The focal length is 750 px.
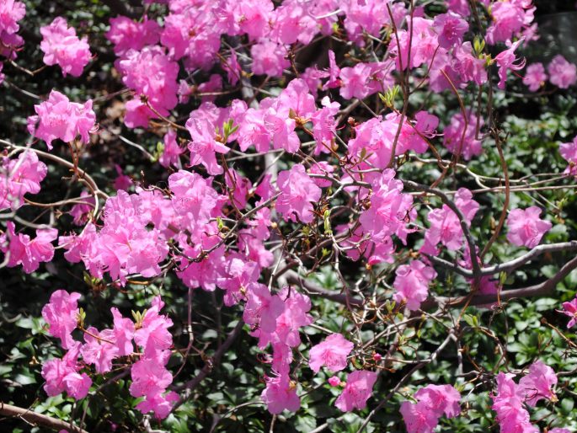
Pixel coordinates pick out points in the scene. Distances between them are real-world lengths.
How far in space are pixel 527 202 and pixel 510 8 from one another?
3.69ft

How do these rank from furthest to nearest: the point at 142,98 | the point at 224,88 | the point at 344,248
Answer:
the point at 224,88, the point at 142,98, the point at 344,248

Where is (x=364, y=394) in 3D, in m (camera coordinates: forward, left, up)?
(2.13, -0.22, -0.51)

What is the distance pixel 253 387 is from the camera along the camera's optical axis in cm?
259

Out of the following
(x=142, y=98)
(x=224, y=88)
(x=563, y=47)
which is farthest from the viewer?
(x=563, y=47)

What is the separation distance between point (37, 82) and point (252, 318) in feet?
8.39

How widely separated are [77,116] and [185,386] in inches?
37.1

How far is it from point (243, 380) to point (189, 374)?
25cm

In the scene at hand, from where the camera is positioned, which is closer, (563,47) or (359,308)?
(359,308)

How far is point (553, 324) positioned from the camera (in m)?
2.91

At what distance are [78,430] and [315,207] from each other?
1.01 metres

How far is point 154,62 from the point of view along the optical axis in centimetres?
265

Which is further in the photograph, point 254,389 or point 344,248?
point 254,389

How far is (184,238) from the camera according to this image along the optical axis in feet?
7.53

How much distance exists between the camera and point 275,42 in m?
2.80

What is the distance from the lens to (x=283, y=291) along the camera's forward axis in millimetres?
1997

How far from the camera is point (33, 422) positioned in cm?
229

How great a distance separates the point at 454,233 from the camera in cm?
235

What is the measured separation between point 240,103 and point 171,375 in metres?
0.82

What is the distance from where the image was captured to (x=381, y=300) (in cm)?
288

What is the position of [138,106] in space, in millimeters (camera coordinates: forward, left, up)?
(2742, 552, 404)

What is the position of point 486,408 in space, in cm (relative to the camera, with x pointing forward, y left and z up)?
(252, -67, -65)

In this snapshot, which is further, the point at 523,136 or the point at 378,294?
the point at 523,136
